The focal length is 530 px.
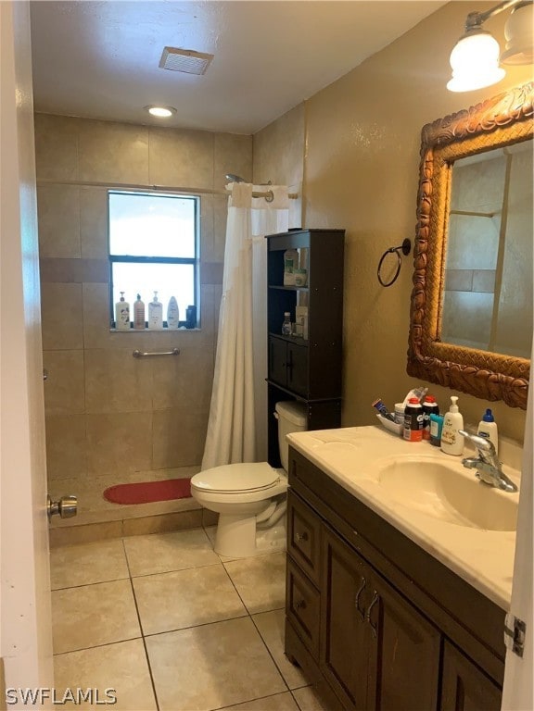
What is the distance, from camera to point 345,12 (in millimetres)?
1863

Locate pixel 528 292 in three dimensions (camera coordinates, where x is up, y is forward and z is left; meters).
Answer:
(0.18, 1.53, -0.76)

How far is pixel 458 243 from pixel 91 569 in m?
2.30

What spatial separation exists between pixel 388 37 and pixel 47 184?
6.86 feet

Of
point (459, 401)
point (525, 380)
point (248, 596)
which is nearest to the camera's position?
point (525, 380)

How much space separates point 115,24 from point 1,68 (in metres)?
1.69

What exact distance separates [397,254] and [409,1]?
86 centimetres

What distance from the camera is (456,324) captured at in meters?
1.82

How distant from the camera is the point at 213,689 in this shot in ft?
6.23

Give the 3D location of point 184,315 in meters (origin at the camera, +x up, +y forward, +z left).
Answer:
(0.28, 3.61, 0.57)

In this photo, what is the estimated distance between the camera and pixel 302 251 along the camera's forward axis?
2.83 meters

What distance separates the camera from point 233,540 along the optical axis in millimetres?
2775

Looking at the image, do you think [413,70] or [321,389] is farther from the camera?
[321,389]

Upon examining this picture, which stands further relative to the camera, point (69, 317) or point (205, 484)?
point (69, 317)

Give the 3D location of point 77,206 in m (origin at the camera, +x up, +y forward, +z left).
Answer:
(0.92, 3.24, 1.17)

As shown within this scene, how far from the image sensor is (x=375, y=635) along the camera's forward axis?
141cm

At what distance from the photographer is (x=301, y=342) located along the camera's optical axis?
2.56 meters

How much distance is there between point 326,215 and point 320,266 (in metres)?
0.39

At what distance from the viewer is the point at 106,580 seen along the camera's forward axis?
257 centimetres

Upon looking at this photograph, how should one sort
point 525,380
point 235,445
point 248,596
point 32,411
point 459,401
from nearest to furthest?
point 32,411 → point 525,380 → point 459,401 → point 248,596 → point 235,445

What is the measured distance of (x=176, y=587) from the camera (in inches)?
99.2

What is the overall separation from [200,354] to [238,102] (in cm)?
160
